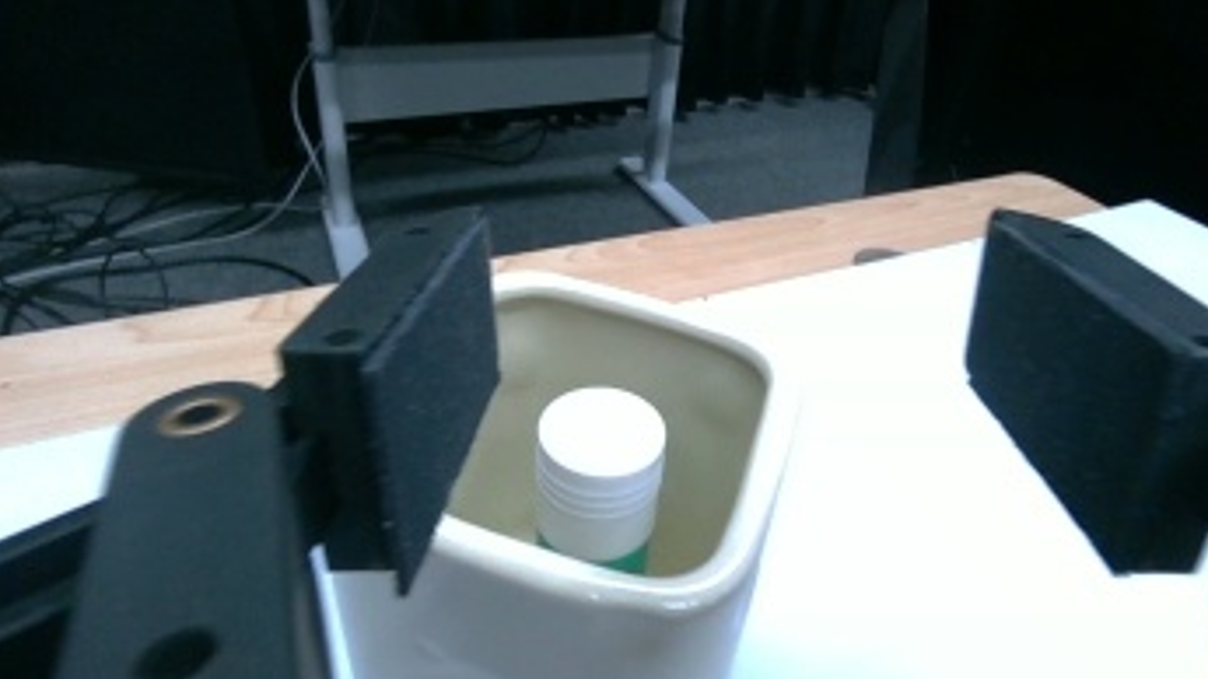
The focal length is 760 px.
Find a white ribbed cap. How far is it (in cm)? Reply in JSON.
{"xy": [596, 460], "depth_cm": 14.7}
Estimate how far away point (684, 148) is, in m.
2.170
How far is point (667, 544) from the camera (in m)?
0.210
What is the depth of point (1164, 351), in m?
0.078
